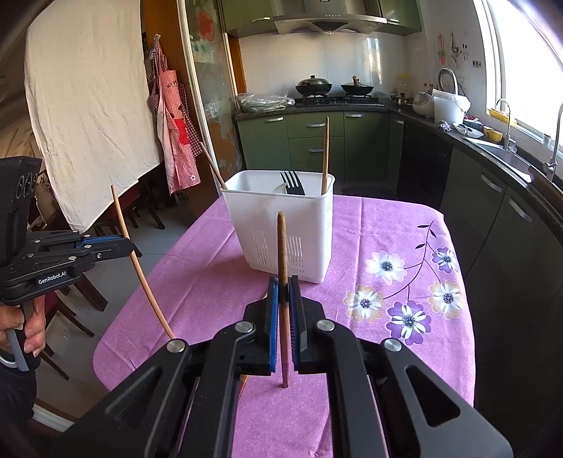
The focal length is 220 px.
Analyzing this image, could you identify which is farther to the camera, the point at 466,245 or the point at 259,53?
the point at 259,53

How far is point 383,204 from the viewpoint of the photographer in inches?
18.48

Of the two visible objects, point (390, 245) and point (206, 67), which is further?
point (206, 67)

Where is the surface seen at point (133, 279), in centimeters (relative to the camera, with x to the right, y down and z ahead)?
(-113.7, 37.0, 138.6)

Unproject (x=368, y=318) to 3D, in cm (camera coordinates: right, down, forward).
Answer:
(12.3, 11.9, 26.5)

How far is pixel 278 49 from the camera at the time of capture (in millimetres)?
1565

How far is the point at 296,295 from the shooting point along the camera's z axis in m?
0.099

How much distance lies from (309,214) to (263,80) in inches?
84.77

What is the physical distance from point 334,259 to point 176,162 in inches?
45.99

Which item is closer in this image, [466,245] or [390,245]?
[390,245]

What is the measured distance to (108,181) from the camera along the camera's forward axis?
2.525ft

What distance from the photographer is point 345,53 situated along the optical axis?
1.521 m

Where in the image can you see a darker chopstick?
(283, 268)

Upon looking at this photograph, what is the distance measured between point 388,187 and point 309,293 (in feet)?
5.919

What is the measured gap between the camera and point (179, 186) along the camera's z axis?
1.236 metres

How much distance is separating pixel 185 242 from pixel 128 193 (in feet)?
5.043

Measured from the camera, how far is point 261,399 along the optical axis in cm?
20.0

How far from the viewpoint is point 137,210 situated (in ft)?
7.005
